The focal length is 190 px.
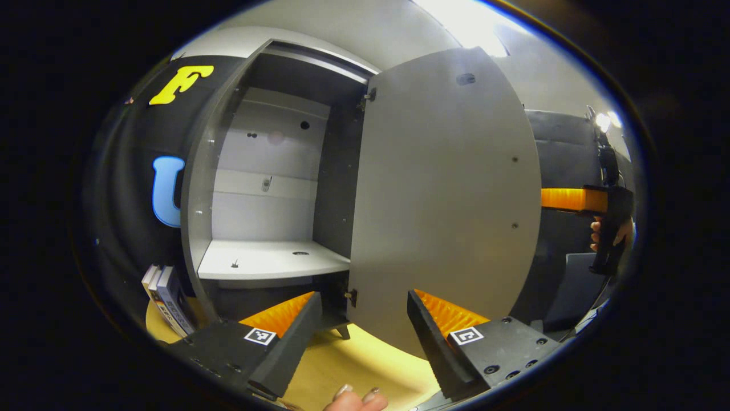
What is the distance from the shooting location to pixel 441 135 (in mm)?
257

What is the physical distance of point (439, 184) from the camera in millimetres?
261

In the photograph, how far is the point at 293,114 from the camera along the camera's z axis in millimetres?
558

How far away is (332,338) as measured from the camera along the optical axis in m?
0.45

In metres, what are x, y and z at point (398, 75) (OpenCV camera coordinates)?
(0.087, -0.373, 0.327)

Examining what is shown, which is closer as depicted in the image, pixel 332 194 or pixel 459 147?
pixel 459 147

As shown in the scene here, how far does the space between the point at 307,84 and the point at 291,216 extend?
52.2 centimetres

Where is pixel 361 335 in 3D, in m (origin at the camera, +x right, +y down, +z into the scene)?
(-0.008, 0.484, 0.474)

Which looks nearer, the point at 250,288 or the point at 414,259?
the point at 414,259

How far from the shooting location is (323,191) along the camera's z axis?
0.58 meters

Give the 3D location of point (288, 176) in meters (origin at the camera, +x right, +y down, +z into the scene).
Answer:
(-0.254, -0.122, 0.569)

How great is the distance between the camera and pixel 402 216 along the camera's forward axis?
1.029 ft

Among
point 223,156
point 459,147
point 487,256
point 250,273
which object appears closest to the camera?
point 487,256

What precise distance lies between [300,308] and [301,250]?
1.328 feet

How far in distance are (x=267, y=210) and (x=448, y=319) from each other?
580 mm

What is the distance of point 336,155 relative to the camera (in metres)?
0.54

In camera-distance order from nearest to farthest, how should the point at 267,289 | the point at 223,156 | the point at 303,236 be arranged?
the point at 223,156, the point at 267,289, the point at 303,236

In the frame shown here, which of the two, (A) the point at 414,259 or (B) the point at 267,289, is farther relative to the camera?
(B) the point at 267,289

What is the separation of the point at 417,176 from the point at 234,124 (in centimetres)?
58.8

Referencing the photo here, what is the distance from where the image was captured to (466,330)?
0.06 metres

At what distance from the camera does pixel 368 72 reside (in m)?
0.41

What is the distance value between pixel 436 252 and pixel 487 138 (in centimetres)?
20.7

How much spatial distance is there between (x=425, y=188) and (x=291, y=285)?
571 mm
